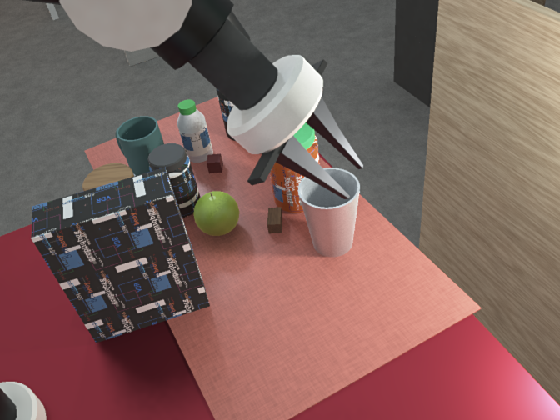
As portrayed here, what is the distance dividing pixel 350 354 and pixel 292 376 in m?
0.077

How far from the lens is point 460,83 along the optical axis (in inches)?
44.13

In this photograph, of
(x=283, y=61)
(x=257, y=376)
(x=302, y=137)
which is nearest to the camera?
(x=283, y=61)

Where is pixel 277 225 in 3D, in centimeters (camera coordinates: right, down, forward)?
(-0.5, 2.4, 85.3)

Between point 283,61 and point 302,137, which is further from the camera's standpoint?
point 302,137

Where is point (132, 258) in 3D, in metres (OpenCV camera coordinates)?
(-0.181, 0.060, 0.674)

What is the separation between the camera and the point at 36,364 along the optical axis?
741mm

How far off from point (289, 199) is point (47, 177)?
1633 millimetres

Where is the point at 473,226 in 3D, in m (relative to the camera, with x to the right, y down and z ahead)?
(0.437, 0.037, 1.278)

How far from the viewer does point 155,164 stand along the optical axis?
0.840 meters

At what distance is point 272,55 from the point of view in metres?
2.674

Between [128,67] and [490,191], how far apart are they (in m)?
2.112

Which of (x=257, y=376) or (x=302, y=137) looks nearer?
(x=257, y=376)

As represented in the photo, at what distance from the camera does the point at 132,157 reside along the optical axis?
0.919m

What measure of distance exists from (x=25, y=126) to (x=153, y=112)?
61.1cm

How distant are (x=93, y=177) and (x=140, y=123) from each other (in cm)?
14.6

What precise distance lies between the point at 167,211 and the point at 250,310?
0.205 m

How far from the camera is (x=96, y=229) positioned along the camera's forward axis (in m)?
0.627

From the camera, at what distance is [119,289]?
70.1 cm

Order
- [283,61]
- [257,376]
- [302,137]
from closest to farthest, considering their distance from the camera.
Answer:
[283,61] → [257,376] → [302,137]

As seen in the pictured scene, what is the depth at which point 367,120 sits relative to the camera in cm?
220.2

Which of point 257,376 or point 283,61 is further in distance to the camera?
point 257,376

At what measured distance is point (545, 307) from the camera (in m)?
1.159
